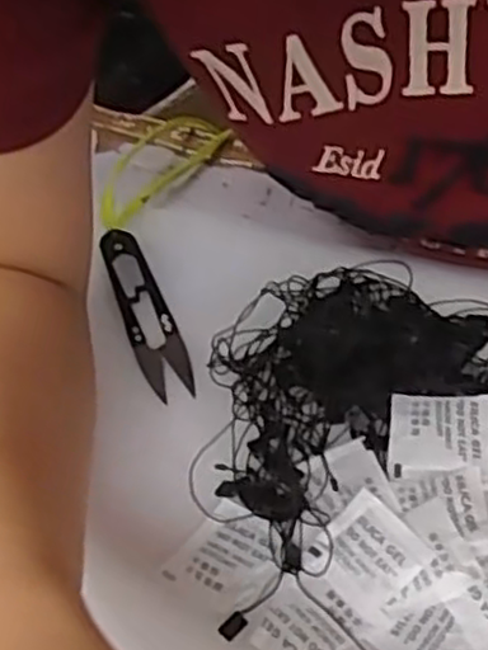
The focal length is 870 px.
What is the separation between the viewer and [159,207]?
1.549 ft

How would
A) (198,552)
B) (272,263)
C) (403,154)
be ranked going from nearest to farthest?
(403,154), (198,552), (272,263)

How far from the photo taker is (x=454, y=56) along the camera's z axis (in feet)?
0.907

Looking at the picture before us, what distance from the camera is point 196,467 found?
0.349 meters

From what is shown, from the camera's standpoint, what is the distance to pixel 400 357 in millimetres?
364

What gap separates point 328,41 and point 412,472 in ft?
0.536

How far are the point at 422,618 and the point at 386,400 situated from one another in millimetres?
95

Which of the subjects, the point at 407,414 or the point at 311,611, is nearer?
the point at 311,611

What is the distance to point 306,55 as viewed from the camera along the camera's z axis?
271 millimetres

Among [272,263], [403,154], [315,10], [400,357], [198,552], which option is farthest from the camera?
[272,263]

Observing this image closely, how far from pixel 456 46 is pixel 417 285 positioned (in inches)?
6.04

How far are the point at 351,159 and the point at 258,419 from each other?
11.6 centimetres

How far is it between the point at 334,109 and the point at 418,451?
138mm

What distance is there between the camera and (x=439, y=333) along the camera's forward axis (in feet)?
1.246

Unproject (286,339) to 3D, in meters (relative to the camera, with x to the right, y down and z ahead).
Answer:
(0.019, 0.007, 0.380)

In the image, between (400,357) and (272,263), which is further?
(272,263)

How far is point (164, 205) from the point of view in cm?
47.2

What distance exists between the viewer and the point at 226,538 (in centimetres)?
33.0

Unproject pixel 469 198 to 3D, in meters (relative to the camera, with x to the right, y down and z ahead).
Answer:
(0.075, -0.041, 0.292)

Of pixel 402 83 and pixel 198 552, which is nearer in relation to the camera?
pixel 402 83

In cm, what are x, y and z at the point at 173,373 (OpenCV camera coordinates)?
(-3.1, 2.3, 39.0)

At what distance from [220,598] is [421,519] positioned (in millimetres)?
81

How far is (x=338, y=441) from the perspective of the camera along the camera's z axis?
357 mm
